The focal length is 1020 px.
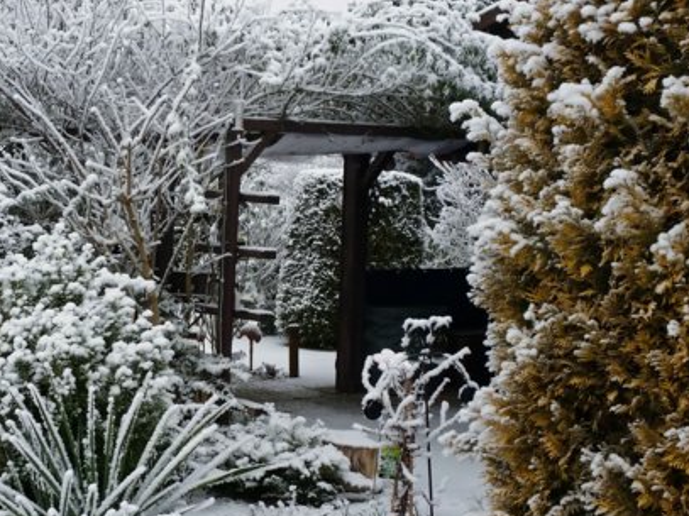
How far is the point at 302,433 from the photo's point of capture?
5.84 meters

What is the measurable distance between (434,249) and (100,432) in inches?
393

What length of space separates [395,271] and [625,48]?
6.85 meters

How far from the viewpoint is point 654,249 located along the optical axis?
9.67ft

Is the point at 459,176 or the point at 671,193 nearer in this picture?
the point at 671,193

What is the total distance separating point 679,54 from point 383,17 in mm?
4252

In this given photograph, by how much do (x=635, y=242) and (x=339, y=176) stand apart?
948 centimetres

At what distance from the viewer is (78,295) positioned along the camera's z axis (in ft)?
15.6

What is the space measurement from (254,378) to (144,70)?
149 inches

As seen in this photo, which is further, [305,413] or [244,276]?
[244,276]

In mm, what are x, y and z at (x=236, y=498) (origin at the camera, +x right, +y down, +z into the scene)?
(-577, 1288, 5407)

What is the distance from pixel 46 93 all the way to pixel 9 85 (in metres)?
0.28

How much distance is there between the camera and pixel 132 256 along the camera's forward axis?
6143 mm

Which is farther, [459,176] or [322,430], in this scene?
[459,176]

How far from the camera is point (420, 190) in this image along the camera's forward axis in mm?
13035

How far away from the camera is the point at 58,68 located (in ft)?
21.5

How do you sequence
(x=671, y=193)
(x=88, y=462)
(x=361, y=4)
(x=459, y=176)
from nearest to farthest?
(x=671, y=193) → (x=88, y=462) → (x=361, y=4) → (x=459, y=176)

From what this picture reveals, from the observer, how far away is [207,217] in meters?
7.87

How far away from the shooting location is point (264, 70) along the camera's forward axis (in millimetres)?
7380

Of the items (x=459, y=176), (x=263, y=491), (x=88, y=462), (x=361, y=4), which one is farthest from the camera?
(x=459, y=176)

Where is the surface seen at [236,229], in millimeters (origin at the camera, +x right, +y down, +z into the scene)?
(-744, -199, 6995)

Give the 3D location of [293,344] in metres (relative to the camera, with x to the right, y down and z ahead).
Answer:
(-0.51, 0.87, 10.25)

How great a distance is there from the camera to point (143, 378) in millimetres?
4466
